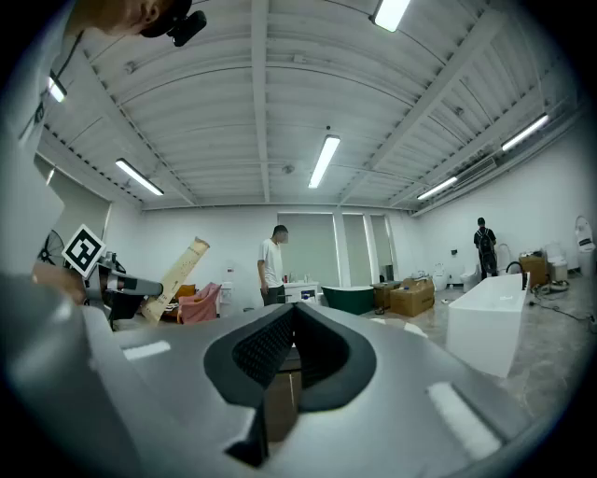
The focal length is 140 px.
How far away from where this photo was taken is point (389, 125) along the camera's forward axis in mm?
1432

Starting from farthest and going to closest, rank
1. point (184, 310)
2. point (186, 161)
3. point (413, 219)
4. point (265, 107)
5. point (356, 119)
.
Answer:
point (413, 219)
point (186, 161)
point (184, 310)
point (356, 119)
point (265, 107)

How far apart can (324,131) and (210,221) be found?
3.030 metres

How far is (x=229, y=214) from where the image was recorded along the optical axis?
320.2 cm

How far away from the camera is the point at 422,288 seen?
2003 millimetres

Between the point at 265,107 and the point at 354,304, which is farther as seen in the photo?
the point at 354,304

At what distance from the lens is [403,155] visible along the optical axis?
1954mm

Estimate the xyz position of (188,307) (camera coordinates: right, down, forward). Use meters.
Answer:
(-1.549, 1.023, 1.608)

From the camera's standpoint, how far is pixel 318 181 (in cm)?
228.5

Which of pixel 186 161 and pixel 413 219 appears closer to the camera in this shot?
pixel 186 161

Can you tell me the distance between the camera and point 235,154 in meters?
1.898

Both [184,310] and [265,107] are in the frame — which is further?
[184,310]

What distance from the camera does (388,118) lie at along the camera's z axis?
1.318 m

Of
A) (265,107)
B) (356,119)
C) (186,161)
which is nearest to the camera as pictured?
(265,107)

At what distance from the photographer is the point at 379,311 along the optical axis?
236.6 cm

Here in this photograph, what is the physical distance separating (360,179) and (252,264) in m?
2.858

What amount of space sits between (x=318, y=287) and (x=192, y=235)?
10.622ft

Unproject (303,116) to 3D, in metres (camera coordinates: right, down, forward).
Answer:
(0.080, -1.440, 1.396)

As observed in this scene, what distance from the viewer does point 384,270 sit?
11.538ft

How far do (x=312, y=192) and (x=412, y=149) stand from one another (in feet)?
7.254

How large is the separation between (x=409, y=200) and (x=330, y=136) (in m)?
3.707

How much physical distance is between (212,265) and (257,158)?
2417 millimetres

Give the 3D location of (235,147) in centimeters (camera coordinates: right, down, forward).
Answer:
(-88.8, -129.1, 175.3)
